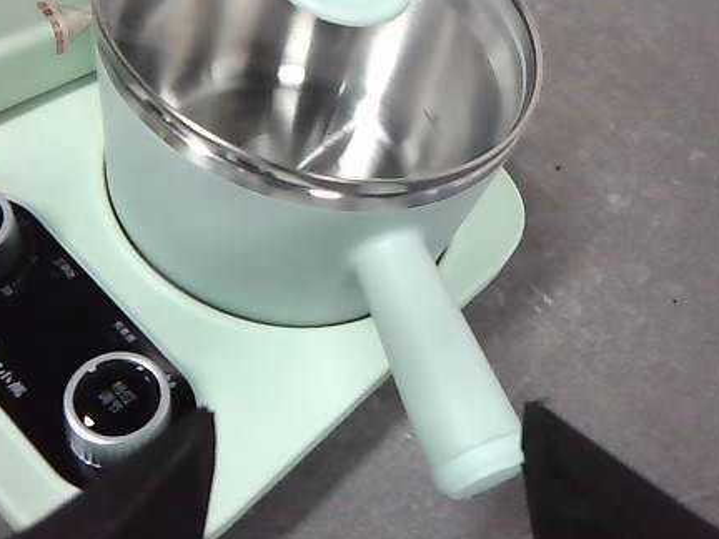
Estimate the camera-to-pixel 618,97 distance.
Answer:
Around 0.51 m.
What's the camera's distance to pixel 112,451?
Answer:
It's 0.24 m away.
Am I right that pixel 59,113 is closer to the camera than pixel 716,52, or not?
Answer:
Yes
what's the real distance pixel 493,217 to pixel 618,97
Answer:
Just about 0.22 m.
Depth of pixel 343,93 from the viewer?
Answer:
The camera is 0.31 m from pixel 343,93.
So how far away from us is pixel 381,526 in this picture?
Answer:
0.32 m or so.
